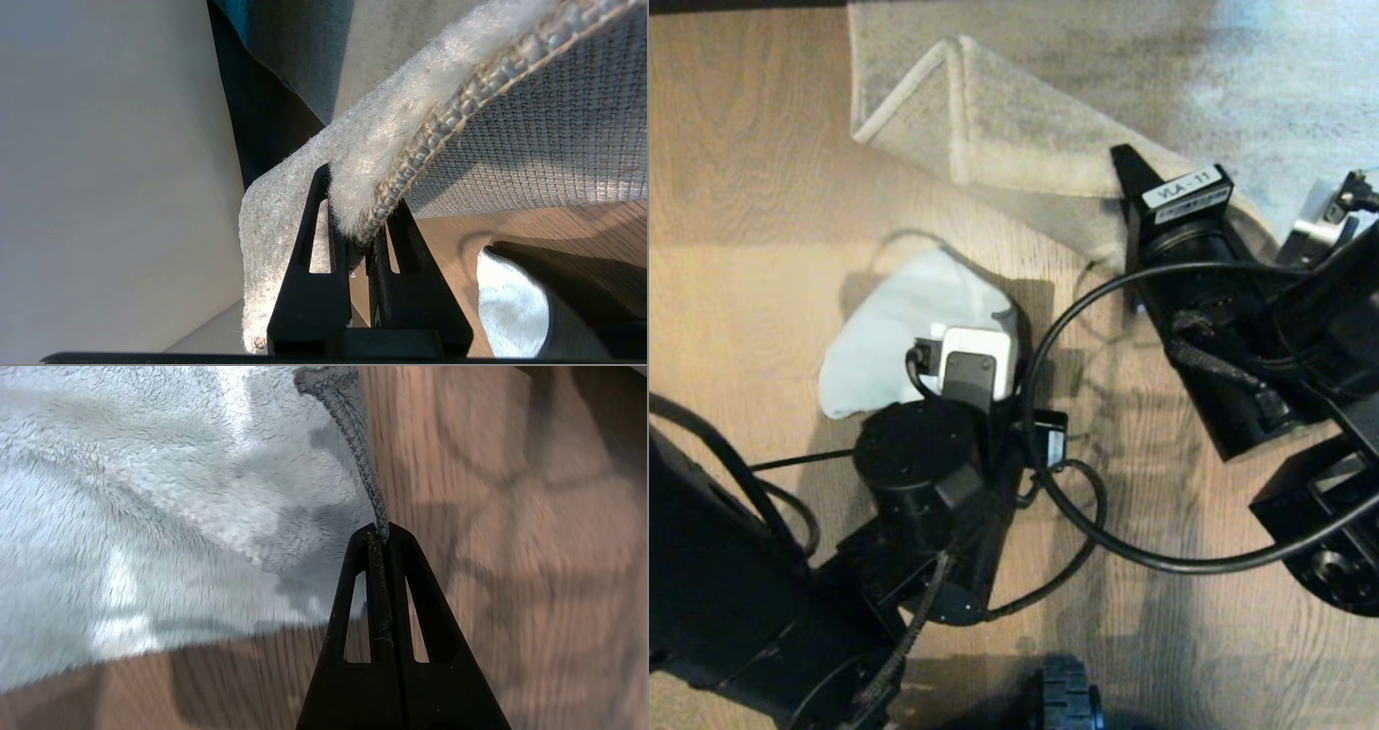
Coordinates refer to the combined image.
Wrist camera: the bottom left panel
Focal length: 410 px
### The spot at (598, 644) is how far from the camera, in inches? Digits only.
9.9

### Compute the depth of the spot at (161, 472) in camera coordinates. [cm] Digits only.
17.6

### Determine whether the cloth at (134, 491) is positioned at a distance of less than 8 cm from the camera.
no

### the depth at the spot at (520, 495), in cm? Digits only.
21.5

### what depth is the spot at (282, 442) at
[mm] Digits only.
178

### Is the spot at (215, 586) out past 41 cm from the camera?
no

